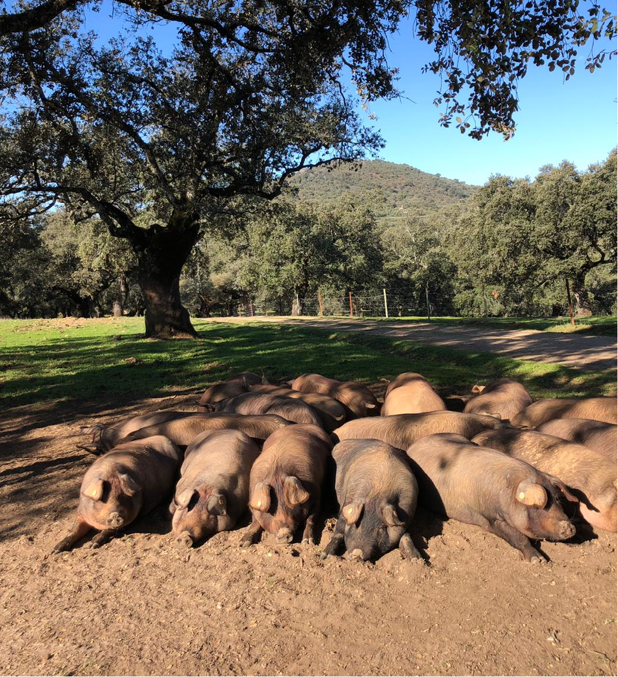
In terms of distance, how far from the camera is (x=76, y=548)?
4109 millimetres

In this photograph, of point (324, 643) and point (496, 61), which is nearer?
point (324, 643)

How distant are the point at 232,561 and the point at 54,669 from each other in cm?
127

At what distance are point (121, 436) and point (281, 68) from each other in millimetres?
8815

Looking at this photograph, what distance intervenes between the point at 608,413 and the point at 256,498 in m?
3.73

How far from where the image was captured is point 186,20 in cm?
1059

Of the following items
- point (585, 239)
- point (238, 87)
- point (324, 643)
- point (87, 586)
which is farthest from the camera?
point (585, 239)

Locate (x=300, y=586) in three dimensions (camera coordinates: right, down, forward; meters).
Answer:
(-0.06, 1.63, 3.39)

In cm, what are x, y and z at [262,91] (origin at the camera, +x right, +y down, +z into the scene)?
(-110, -582, 1214)

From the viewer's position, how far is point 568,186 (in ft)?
87.4

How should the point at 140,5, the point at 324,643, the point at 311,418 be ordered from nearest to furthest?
1. the point at 324,643
2. the point at 311,418
3. the point at 140,5

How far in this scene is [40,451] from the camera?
6.47 metres

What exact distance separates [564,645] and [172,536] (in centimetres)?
282

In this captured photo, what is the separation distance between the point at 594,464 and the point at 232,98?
36.2 ft

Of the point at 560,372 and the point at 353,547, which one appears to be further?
the point at 560,372

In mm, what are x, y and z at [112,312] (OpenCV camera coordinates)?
(-21132, -2839, 55250)

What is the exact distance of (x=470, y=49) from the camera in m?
6.09

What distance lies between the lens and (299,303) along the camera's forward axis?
39094 millimetres

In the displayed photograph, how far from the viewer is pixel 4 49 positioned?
1023cm

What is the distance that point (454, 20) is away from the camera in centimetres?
716

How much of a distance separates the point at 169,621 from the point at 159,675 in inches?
17.2

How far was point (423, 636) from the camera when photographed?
2842 mm

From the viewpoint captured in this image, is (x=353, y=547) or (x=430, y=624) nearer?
(x=430, y=624)
